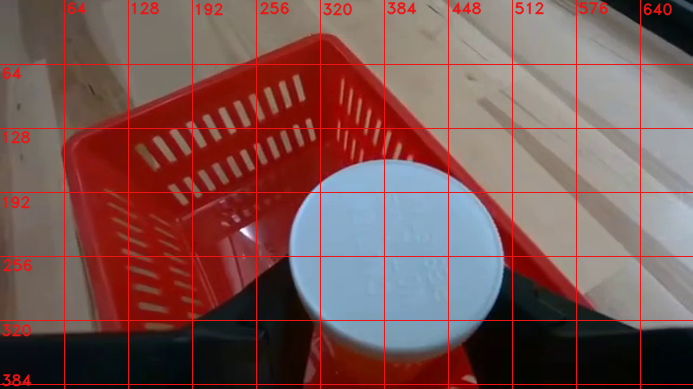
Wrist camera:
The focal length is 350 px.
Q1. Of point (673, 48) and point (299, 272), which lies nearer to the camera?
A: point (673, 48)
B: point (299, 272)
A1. B

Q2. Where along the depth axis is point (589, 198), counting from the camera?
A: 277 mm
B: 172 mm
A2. B

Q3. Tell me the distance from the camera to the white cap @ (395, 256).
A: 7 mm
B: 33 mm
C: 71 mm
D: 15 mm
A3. C

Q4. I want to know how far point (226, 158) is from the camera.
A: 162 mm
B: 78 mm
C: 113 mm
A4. A

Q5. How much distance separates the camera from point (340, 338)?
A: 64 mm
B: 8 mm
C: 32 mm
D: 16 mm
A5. A

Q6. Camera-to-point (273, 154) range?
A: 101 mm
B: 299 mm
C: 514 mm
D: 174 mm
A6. D

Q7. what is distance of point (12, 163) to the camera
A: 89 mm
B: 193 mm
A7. B

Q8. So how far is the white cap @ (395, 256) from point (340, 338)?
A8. 19 mm

